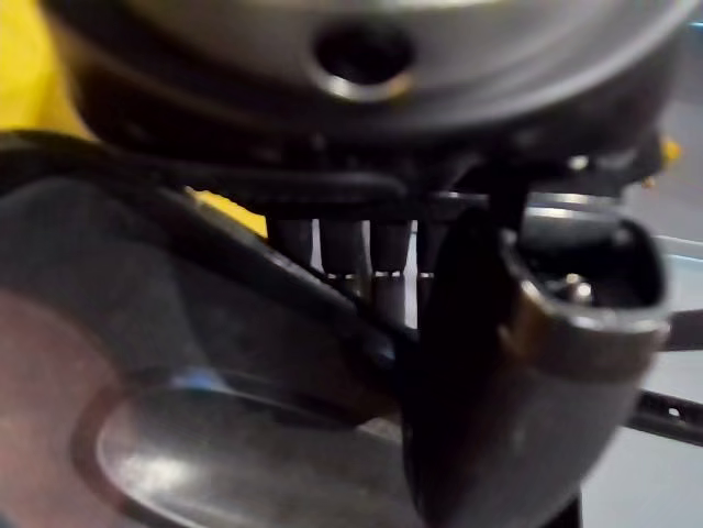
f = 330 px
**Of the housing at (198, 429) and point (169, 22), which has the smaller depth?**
Point (169, 22).

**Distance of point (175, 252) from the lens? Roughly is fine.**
Around 9 cm.

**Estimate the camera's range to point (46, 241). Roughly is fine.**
Around 8 cm.

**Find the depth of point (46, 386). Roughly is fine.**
Around 9 cm.

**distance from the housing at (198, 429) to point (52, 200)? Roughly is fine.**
Around 7 cm.

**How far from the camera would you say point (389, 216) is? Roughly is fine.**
Around 9 cm.

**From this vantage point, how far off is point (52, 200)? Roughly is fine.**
Around 8 cm.

